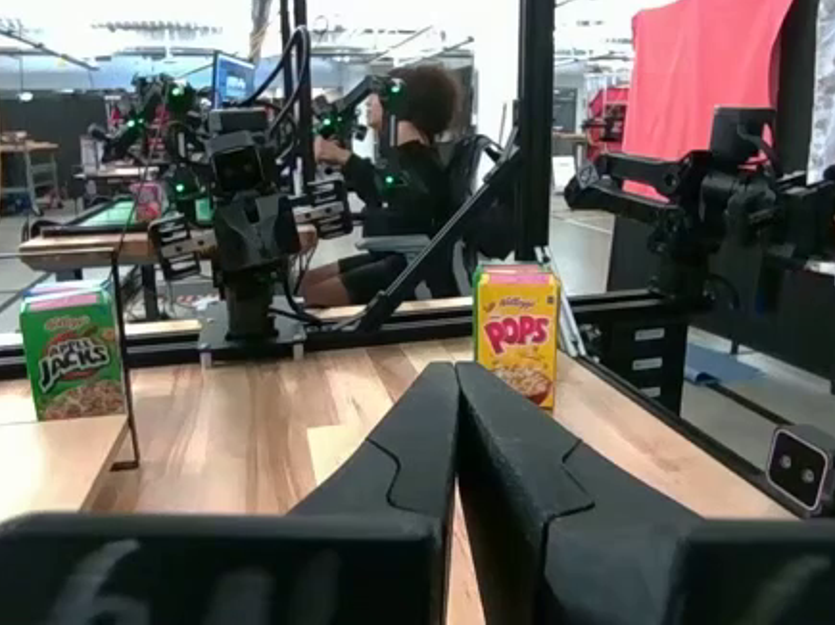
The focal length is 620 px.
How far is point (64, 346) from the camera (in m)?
0.484
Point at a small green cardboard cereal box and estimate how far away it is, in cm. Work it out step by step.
Pixel: (68, 324)
Opposite edges: (65, 293), (79, 417)
Span in the image = sqrt((79 - 65)**2 + (417 - 293)**2) = 125 px
Physical span ~ 10.1 cm
Depth = focal length * physical span / span in the image = 620 * 10.1 / 125 = 50.1 cm
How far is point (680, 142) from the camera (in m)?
2.957
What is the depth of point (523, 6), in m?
0.727
